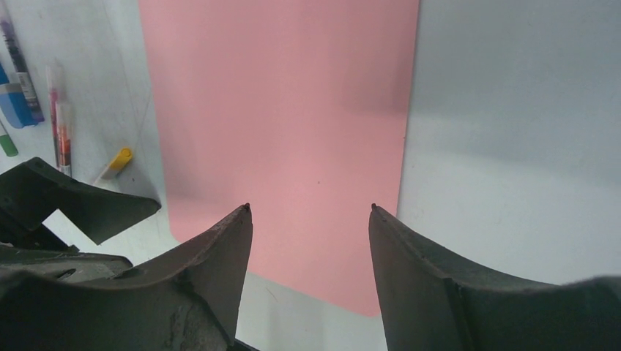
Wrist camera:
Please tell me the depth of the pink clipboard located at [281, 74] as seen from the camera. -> 0.206 metres
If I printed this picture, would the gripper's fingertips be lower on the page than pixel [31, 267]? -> no
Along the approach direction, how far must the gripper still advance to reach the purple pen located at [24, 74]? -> 0.242 metres
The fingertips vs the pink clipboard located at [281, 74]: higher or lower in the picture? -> lower
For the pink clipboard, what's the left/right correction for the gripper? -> left by 0.019 metres
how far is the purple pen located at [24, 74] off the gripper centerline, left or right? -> left by 0.335 metres
